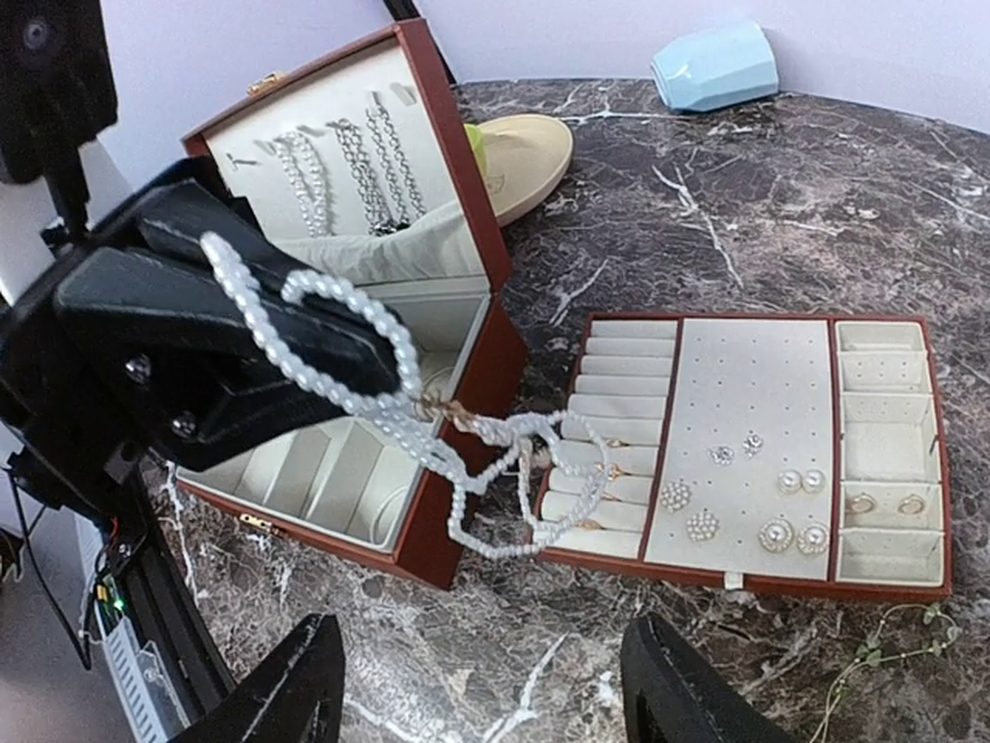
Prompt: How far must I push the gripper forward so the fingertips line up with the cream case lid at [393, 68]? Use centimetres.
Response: 25.1

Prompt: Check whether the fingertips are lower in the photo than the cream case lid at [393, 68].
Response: yes

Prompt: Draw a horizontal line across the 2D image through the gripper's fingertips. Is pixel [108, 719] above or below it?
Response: below

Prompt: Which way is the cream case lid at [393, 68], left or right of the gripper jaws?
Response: left

